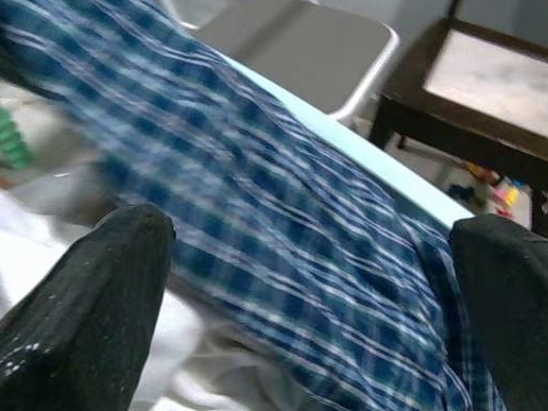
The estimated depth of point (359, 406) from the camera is 18 cm.
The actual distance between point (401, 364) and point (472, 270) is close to 12 cm.
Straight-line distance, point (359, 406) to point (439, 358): 5 cm.
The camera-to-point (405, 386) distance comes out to 19 cm.
